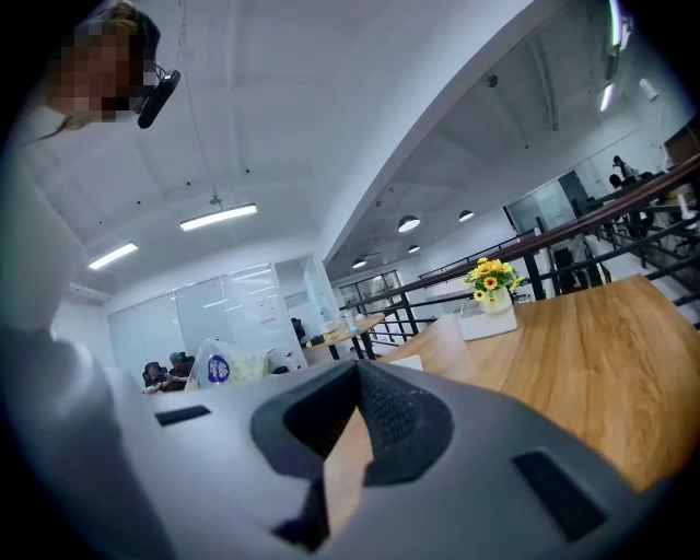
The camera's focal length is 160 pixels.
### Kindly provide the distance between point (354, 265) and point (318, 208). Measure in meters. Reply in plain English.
Taking depth into account, point (354, 265) and point (318, 208) are 2.833 m apart.

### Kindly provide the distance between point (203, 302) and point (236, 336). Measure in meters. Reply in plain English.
Taking depth into account, point (203, 302) and point (236, 336) are 0.955 m apart.

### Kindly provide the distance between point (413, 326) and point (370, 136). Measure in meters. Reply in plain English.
Taking depth into account, point (413, 326) and point (370, 136) are 2.137 m apart.

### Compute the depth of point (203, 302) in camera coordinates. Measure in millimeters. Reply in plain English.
Point (203, 302) has a depth from the camera of 2553 mm.

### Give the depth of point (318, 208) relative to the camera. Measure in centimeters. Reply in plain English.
Point (318, 208) is at a depth of 318.9 cm.

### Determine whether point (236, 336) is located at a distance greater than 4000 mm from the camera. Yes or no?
no

